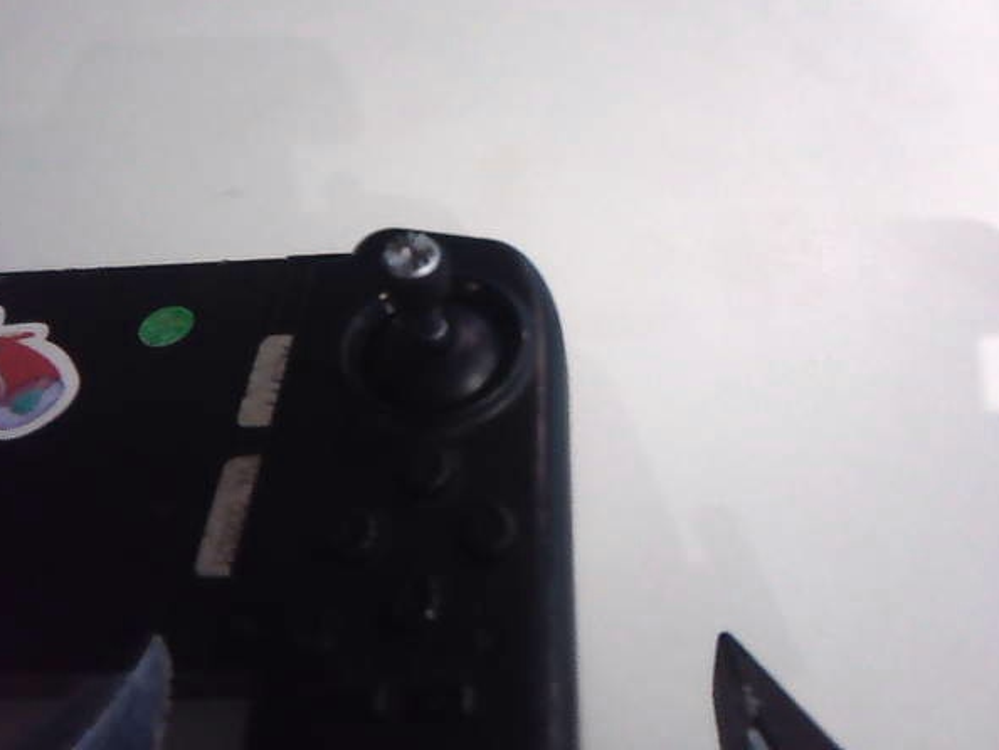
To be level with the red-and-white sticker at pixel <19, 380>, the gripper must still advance 4 centimetres.
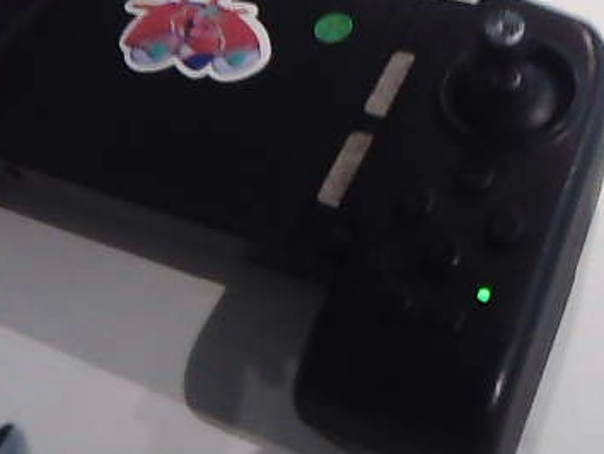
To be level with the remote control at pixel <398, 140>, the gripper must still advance 8 centimetres.
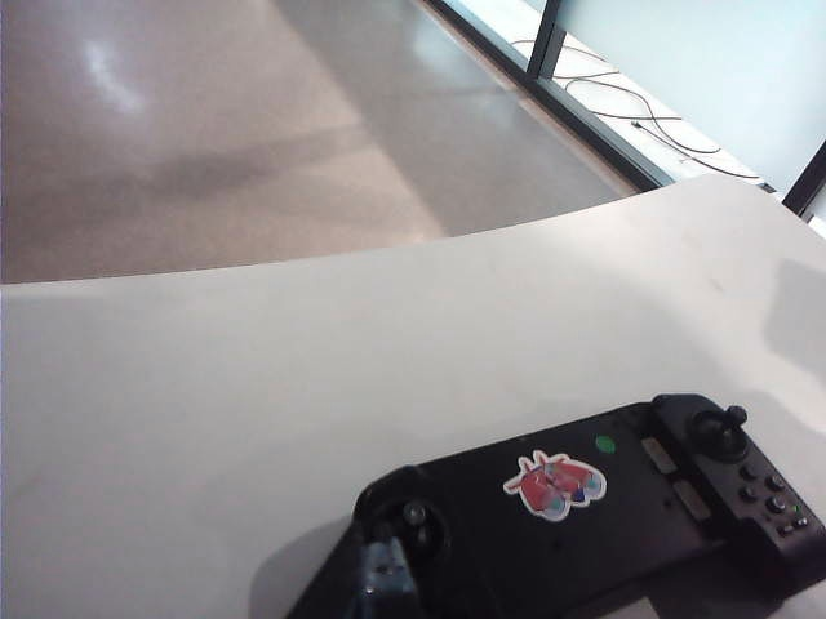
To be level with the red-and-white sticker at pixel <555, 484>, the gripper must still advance 14 centimetres.
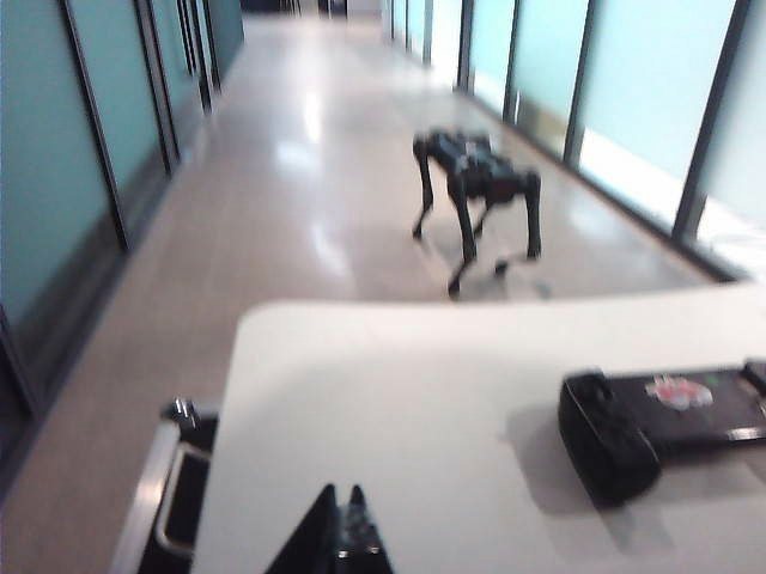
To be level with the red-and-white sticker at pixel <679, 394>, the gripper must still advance 29 centimetres.
